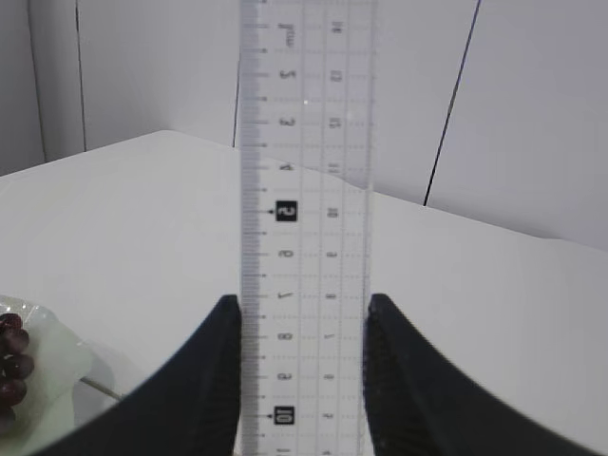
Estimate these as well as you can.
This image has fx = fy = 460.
Input: Does the camera see the spot at pixel (547, 218) from a shorter distance than the spot at pixel (585, 44)?
(a) No
(b) Yes
Output: a
Input: distance camera the spot at pixel (55, 31)
(a) 221 centimeters
(b) 103 centimeters
Output: b
Input: Distance from camera to the spot at pixel (382, 268): does it exceed 30 centimeters?
(a) No
(b) Yes
Output: b
Input: Let me know the depth of the spot at pixel (537, 70).
(a) 39 centimeters
(b) 67 centimeters
(c) 22 centimeters
(d) 13 centimeters
Output: b
